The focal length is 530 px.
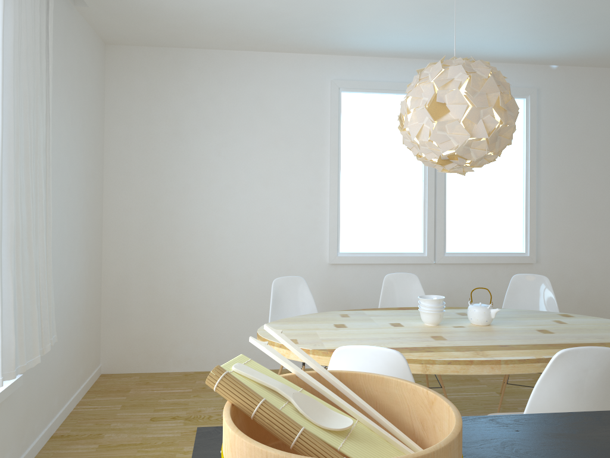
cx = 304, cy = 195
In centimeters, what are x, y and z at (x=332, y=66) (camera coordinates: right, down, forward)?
(24, -112, 458)

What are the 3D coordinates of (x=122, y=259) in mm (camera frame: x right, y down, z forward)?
(-1502, 526, 4338)

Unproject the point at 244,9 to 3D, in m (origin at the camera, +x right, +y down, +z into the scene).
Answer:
(-0.40, -1.24, 3.52)

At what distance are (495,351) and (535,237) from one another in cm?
257

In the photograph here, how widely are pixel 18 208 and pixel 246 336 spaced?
247 cm

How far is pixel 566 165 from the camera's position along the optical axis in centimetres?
484

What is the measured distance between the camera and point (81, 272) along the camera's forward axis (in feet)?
12.3

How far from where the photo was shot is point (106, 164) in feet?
14.2

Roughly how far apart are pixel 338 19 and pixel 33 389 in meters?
2.98

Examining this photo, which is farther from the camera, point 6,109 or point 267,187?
point 267,187

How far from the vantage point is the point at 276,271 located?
4494 millimetres

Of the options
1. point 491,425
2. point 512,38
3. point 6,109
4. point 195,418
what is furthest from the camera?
point 512,38

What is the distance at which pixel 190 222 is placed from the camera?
174 inches

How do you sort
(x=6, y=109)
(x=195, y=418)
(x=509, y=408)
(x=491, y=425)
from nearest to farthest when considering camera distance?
(x=491, y=425) → (x=6, y=109) → (x=195, y=418) → (x=509, y=408)

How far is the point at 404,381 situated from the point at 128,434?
278cm

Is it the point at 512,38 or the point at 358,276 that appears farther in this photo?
the point at 358,276

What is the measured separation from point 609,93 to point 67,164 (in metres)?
4.68

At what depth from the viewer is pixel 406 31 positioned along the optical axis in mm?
3944

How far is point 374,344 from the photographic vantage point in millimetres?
2572

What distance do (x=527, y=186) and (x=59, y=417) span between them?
410 centimetres

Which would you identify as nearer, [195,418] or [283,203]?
[195,418]

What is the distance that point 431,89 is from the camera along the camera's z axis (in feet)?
8.82

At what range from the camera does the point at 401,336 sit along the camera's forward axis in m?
2.75
